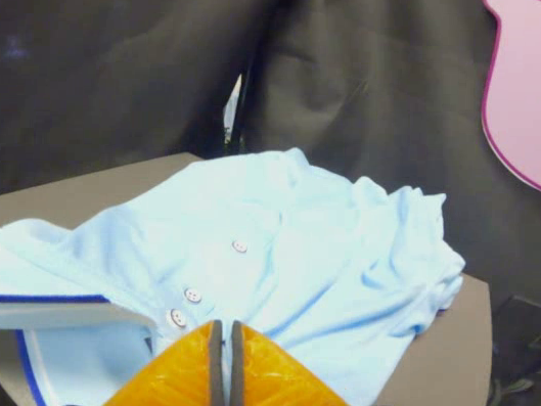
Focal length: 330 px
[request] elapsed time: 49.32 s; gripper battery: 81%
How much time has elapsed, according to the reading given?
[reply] 49.32 seconds
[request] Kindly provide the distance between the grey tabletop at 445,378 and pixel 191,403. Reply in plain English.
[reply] They're about 15.4 cm apart.
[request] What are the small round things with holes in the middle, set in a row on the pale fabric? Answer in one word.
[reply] Buttons
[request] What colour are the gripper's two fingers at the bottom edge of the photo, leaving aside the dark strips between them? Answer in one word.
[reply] Orange
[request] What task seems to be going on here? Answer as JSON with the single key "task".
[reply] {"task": "handling a crumpled garment, perhaps to fold or flatten it"}
